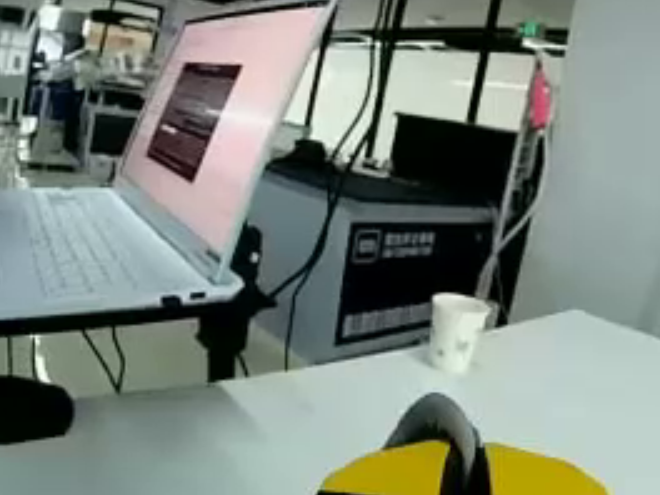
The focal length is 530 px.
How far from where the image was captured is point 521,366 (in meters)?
0.66

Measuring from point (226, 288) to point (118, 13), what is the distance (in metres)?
5.90

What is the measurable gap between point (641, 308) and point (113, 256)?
2348 mm

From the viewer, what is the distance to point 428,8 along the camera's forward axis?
13.076 feet

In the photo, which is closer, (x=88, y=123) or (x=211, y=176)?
(x=211, y=176)

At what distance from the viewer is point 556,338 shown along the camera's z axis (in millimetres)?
778

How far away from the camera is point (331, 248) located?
2.20 m

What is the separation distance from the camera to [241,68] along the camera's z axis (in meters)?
0.46

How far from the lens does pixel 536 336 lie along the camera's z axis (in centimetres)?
78.7

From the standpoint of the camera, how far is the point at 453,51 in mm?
3796

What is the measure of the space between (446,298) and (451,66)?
357.3cm

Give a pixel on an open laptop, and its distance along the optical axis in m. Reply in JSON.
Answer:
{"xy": [126, 216], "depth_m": 0.544}

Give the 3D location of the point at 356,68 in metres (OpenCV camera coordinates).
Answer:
(0.203, -1.629, 4.650)

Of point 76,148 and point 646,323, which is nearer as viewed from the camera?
point 646,323

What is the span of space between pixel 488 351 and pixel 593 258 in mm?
1902

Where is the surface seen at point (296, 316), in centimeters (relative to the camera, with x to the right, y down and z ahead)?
(-15.8, 31.2, 239.6)

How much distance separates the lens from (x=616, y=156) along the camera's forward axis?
2186 mm

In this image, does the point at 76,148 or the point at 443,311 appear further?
the point at 76,148

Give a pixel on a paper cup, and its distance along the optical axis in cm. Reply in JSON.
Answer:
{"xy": [458, 331], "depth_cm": 61.0}
